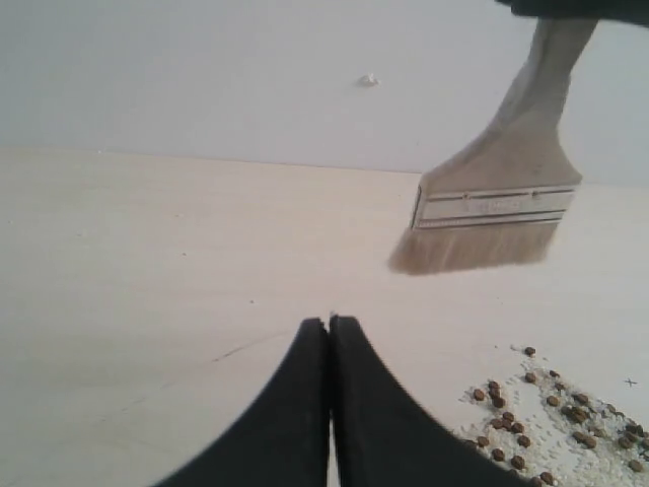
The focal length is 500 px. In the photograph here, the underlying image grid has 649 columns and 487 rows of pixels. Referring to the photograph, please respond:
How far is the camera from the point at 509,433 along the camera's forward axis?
13.58 inches

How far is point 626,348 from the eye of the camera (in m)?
0.437

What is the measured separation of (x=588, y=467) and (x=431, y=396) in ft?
0.349

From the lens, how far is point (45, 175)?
58.7cm

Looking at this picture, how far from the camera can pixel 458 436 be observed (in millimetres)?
338

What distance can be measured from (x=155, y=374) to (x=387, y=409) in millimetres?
316

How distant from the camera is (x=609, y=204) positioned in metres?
0.698

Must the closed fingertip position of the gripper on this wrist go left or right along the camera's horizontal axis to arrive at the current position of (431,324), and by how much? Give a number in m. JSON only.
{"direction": "right", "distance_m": 0.093}

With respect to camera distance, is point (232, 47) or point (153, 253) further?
point (232, 47)

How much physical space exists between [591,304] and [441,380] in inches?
8.07

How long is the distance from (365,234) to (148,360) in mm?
270

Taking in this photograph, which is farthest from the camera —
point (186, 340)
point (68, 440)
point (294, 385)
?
point (186, 340)

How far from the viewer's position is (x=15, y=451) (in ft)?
0.967

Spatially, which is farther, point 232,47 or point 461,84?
point 461,84

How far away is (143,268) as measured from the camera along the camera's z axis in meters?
0.456

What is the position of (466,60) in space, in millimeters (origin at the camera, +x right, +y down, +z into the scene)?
(183, -203, 637)

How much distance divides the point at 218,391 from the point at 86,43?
0.446m

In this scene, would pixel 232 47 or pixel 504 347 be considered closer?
pixel 504 347

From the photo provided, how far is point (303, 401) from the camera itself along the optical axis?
0.080 m

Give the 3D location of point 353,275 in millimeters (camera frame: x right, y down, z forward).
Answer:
(30, 53, 484)

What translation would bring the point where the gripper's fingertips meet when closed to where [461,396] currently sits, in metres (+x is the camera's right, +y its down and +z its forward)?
(0.100, 0.097, 0.249)

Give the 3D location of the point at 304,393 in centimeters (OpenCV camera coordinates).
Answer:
(-0.3, 2.8, 8.3)

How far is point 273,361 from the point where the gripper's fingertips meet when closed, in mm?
271

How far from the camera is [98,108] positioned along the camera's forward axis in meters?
0.626

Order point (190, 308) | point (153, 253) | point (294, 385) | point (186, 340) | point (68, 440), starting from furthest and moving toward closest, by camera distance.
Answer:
point (153, 253) > point (190, 308) > point (186, 340) > point (68, 440) > point (294, 385)

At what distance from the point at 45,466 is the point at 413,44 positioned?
55.8cm

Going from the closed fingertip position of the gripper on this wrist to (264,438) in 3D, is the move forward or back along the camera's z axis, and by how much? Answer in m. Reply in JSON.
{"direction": "back", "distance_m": 0.050}
